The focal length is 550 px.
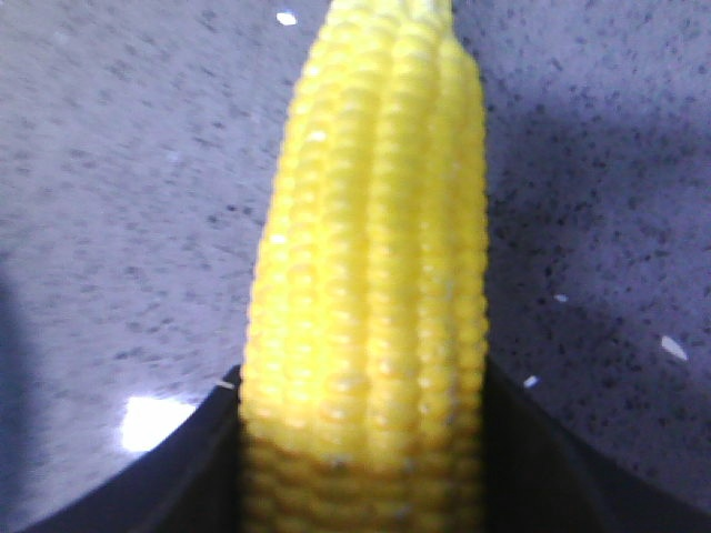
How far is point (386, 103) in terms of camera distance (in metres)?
0.098

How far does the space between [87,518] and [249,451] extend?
27mm

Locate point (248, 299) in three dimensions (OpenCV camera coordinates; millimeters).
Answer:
(-31, 14, 163)

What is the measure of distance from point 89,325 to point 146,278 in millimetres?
23

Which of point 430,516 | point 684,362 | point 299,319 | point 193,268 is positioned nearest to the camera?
point 430,516

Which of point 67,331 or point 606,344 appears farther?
point 67,331

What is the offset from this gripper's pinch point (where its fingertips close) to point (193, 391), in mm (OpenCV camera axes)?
(-49, 9, 45)

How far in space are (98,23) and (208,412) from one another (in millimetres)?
146

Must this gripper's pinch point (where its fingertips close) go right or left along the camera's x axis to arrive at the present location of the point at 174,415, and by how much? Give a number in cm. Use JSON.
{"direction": "left", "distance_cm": 5.5}

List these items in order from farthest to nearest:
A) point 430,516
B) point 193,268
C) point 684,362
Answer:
1. point 193,268
2. point 684,362
3. point 430,516

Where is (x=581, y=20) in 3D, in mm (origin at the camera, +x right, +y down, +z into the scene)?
(66, -67, 159)

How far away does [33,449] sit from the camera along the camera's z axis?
16.6 centimetres

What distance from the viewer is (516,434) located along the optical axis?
90 mm

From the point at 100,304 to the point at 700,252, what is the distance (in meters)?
0.172

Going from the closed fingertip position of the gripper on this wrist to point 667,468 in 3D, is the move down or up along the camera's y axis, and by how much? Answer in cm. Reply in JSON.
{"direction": "down", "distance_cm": 2.3}

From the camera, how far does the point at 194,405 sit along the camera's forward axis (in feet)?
0.527

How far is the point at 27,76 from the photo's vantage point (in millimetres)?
181

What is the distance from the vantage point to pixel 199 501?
0.230 feet

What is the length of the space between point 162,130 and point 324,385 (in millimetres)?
119

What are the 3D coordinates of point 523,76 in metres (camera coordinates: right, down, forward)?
(0.050, -0.051, 0.159)

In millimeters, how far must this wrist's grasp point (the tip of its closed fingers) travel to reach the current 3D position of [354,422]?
34

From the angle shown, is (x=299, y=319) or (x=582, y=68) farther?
(x=582, y=68)

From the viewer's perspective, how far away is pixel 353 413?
84 millimetres

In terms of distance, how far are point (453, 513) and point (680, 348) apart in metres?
0.111

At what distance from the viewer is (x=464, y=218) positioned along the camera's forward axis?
0.326ft

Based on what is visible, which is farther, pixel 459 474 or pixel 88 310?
pixel 88 310

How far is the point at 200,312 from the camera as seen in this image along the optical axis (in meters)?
0.164
